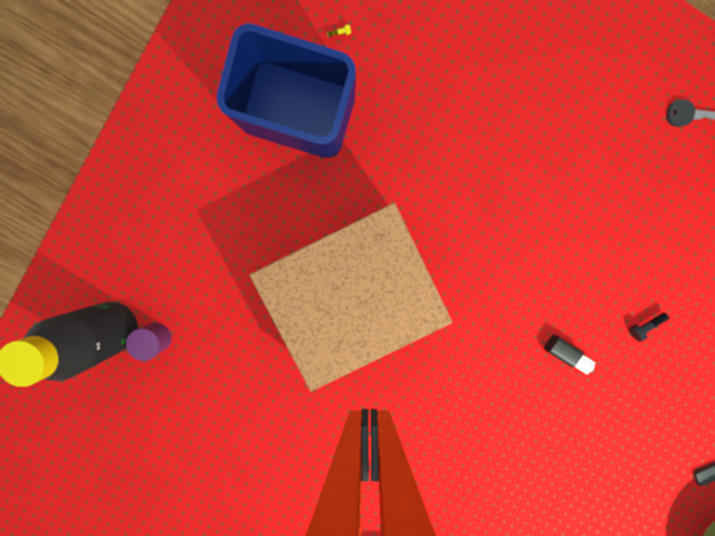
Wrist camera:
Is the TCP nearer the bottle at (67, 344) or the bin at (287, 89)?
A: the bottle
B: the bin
A

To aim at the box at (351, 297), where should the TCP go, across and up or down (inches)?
0.5 in left and 0.8 in up.

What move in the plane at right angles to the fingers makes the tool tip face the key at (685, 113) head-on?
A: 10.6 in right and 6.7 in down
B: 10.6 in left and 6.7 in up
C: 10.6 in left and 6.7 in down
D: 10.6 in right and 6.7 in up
D

